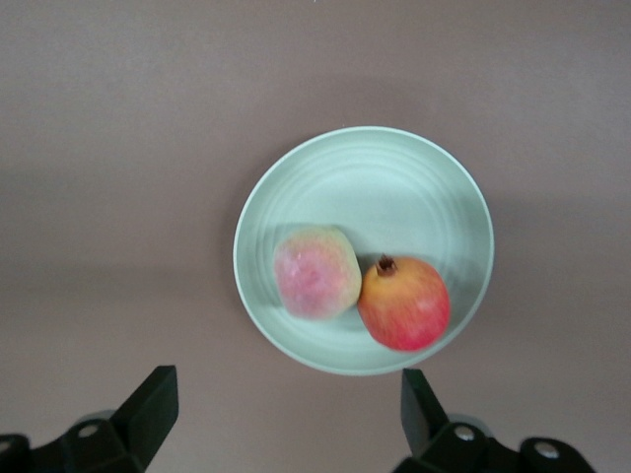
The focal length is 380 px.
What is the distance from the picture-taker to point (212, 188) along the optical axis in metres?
0.336

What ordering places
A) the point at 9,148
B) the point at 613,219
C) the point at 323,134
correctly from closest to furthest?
the point at 323,134 → the point at 9,148 → the point at 613,219

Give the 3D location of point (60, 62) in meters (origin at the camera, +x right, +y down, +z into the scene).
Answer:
(-0.208, -0.142, 0.305)

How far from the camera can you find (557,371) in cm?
39.6

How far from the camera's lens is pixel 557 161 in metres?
0.337

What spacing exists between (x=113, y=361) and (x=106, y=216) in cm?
14.9

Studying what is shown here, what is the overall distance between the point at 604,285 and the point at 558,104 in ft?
0.603

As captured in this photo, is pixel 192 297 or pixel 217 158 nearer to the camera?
pixel 217 158

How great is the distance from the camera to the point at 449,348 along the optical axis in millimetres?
385

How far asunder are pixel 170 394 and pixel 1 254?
0.314 metres

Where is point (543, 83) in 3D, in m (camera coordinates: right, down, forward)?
(0.191, -0.131, 0.319)

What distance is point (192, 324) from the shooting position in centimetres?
37.1

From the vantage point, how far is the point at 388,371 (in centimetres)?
35.5

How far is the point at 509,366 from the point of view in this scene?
0.393 meters

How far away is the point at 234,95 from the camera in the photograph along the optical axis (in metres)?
0.315

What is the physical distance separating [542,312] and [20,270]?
0.504 metres

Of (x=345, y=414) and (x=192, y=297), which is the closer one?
(x=192, y=297)

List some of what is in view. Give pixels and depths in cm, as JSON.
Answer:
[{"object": "plate", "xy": [394, 188], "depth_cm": 33.6}, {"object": "apple", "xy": [404, 304], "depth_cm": 29.3}]
